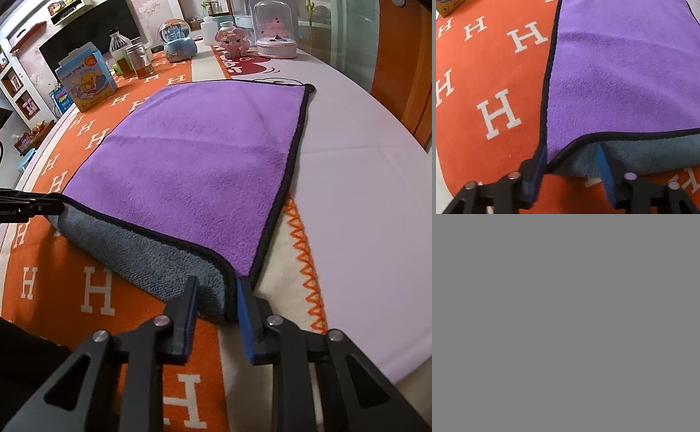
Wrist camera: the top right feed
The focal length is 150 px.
what is distance of the spot at pixel <570, 170> to the camera
Don't use digits.
Answer:
twelve centimetres
what is distance of the spot at pixel <693, 140> to the camera
Don't use digits.
Answer:
twelve centimetres
which is deeper the spot at pixel <586, 65> or the spot at pixel <654, 13>
Answer:
the spot at pixel <654, 13>
What's the as-the-crow-flies distance from the orange H-patterned cloth at <478, 81> to the spot at pixel <654, 8>? Don't use digits.
Answer:
thirty centimetres
What depth would a depth sensor at the camera report for the orange H-patterned cloth at <478, 81>? Don't use digits.
Answer:
seventeen centimetres
Determine the distance from the spot at pixel <693, 140> to the spot at pixel <654, 13>. Don't use digits.
Answer:
twenty centimetres
Is it the spot at pixel <654, 8> or the spot at pixel <685, 71> that's farther from the camera?
Answer:
the spot at pixel <654, 8>
Please tell me the depth of the spot at pixel <676, 97> as seen from the camera. Don't use digits.
Answer:
fourteen centimetres
